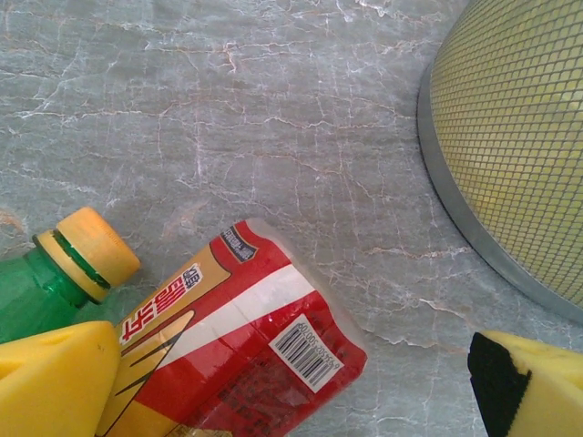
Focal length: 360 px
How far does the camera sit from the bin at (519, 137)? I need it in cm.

Depth: 13.7 cm.

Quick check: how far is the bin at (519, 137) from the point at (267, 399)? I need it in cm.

I'd say 13.1 cm.

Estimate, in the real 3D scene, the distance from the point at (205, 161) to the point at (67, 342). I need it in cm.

They're about 11.3 cm apart.

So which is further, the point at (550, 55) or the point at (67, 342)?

It's the point at (550, 55).

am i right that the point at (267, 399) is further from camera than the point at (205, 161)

No

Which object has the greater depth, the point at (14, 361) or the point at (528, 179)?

The point at (528, 179) is more distant.

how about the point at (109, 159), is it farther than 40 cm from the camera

No

